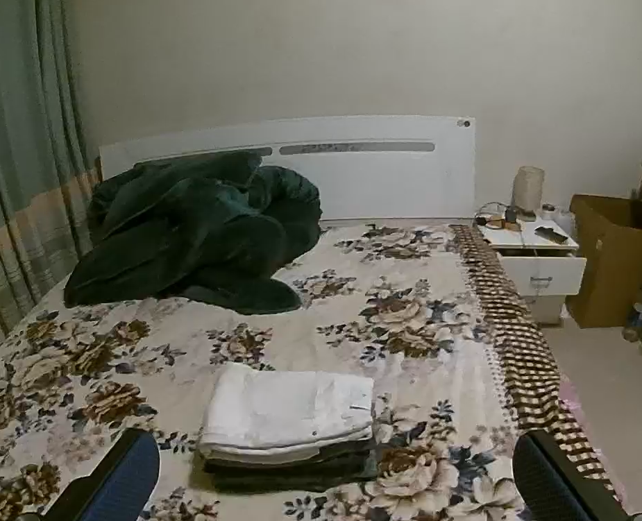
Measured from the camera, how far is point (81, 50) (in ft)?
5.639

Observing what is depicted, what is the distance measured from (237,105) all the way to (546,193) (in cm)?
156.4

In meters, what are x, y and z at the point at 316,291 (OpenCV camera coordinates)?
(-0.016, 0.103, 1.408)

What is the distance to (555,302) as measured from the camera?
1.832 metres

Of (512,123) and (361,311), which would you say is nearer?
(361,311)

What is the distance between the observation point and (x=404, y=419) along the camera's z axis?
0.861 m

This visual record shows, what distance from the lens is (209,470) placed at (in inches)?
28.00

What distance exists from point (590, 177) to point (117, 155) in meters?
2.409

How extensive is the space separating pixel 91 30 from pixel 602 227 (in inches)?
103.34

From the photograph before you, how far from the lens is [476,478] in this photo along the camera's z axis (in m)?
0.703

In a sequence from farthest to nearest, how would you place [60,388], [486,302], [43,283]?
[43,283]
[486,302]
[60,388]

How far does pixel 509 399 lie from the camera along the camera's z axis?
876 millimetres

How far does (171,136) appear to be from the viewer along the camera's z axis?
1.894m

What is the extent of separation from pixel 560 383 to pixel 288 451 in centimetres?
69.3

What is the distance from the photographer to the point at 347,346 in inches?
44.15

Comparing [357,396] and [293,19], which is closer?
[357,396]

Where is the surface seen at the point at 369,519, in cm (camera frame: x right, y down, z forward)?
(8.4, 45.6, 65.2)

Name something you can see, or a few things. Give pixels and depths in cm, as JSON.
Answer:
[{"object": "cardboard box", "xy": [612, 269], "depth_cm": 169.4}, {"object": "nightstand", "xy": [539, 262], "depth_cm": 167.7}]
